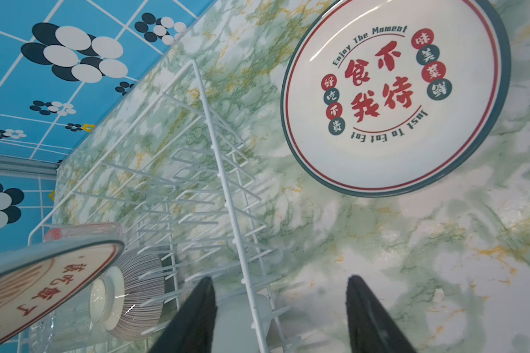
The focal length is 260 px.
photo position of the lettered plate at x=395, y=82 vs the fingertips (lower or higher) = higher
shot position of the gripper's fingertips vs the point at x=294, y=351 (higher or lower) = higher
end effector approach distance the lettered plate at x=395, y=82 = 17.8 cm
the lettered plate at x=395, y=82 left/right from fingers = right by 10.9 cm
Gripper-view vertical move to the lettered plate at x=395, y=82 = up
